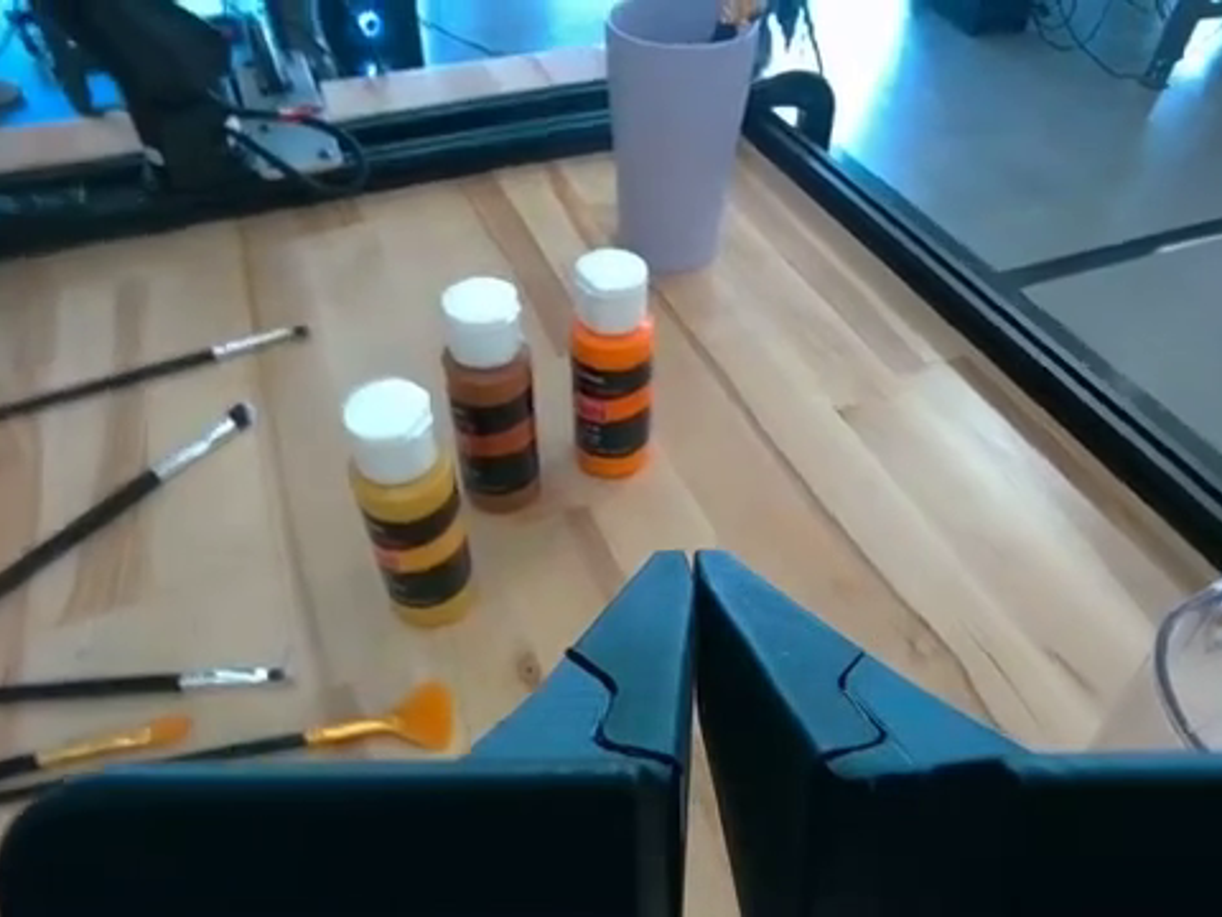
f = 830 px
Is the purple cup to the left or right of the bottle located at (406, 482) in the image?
Right.
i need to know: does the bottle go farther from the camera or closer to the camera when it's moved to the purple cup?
Farther.
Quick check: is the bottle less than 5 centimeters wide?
Yes.
